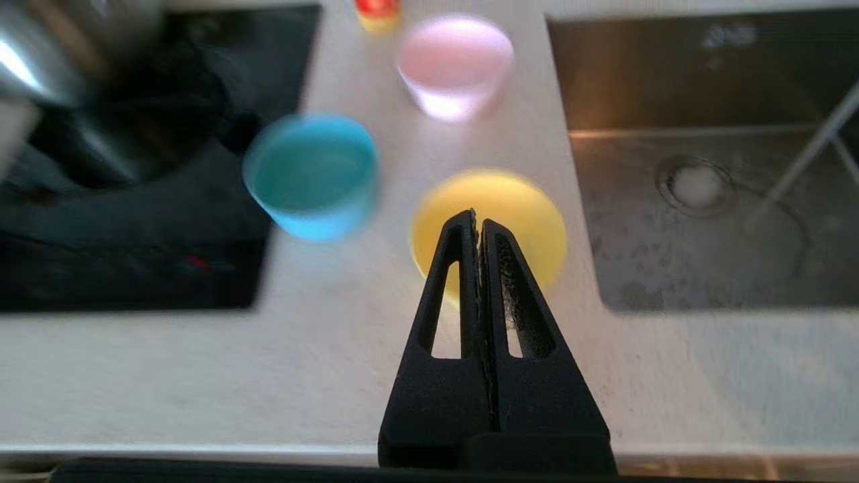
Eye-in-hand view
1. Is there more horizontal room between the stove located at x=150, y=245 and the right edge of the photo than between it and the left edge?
Yes
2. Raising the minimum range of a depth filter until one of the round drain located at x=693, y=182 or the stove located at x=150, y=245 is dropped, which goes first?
The stove
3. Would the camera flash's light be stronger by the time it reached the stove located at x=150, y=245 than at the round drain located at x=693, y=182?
Yes
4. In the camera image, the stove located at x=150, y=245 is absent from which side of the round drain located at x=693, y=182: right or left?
Right
